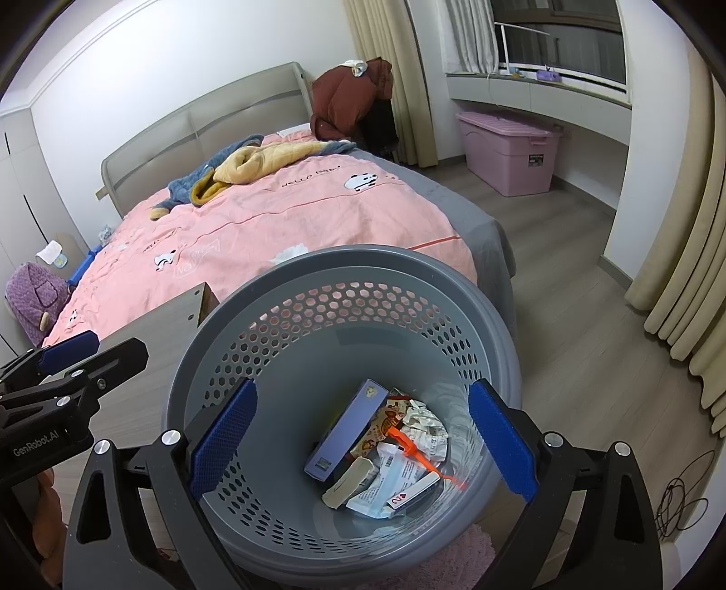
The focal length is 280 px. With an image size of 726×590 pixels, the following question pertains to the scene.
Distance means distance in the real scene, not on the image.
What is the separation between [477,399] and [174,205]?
4.641ft

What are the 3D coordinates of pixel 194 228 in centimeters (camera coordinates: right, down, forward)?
(-44.1, -19.7, 61.7)

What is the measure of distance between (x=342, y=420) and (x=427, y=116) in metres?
2.043

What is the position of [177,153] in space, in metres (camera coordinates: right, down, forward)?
(-1.457, -1.184, 1.589)

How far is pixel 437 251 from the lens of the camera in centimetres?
46.3

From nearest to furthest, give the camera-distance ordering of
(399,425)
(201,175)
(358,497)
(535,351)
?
(358,497) < (399,425) < (535,351) < (201,175)

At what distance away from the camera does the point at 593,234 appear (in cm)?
110.2

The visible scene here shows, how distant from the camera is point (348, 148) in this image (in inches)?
42.54

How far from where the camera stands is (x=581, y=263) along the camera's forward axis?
983 millimetres

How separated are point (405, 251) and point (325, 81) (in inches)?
57.94

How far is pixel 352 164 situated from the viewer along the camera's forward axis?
2.678ft

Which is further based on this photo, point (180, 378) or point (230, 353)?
point (230, 353)

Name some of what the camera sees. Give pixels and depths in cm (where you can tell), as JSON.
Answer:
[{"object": "playing card", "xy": [404, 499], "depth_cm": 26.1}, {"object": "cream bar", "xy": [350, 488], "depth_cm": 30.0}, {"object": "lilac box", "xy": [347, 429], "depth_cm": 32.6}, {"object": "cable", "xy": [681, 499]}, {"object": "grey perforated basket", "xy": [318, 263], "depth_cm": 26.0}]

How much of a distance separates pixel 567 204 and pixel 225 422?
195.5cm

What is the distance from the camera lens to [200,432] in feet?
0.229

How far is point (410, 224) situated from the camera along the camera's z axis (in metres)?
0.489

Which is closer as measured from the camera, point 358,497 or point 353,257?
point 353,257

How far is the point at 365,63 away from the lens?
40.93 inches
